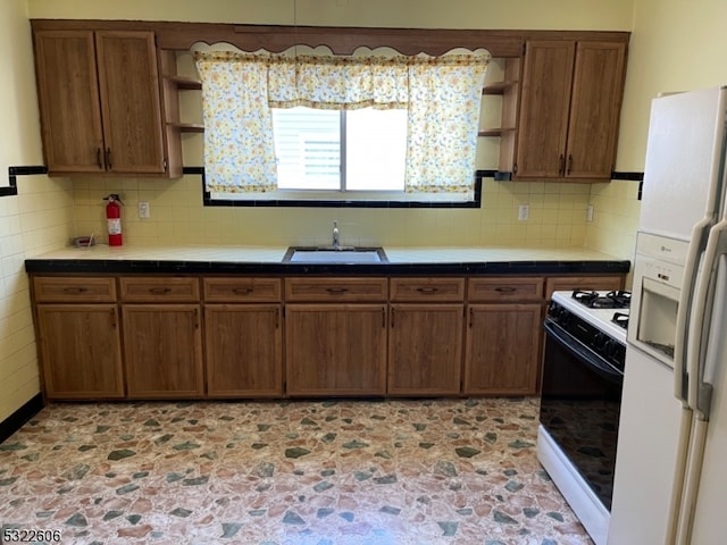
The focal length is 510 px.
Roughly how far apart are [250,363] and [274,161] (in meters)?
1.39

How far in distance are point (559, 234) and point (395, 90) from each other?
1.57 meters

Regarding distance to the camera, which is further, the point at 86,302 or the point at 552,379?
the point at 86,302

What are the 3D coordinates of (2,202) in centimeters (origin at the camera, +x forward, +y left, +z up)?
(280, 197, 38)

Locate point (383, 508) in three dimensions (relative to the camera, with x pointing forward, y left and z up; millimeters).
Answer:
(2297, -89, -1057)

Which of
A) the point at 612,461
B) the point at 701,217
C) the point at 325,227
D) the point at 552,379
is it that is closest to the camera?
the point at 701,217

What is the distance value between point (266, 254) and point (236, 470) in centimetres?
132

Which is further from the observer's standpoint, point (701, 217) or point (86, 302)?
point (86, 302)

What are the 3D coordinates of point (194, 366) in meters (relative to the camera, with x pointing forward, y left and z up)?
(3.16, 1.04, -0.58)

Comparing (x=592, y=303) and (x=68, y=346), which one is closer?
(x=592, y=303)

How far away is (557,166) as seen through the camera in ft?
11.0

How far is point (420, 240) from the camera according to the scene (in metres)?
3.71

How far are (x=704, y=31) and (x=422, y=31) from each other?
1546mm

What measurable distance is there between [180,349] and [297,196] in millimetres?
1315

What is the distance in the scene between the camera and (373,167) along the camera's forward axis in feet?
12.1

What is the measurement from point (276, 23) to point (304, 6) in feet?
0.68

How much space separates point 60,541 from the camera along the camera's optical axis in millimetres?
2064

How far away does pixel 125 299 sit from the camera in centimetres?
306

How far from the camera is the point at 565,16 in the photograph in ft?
10.7

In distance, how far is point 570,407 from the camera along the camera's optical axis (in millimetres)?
2225

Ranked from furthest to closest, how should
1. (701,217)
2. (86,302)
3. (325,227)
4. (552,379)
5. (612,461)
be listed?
(325,227) > (86,302) > (552,379) > (612,461) > (701,217)

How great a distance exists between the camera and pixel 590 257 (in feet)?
10.8

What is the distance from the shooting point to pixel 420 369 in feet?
10.6
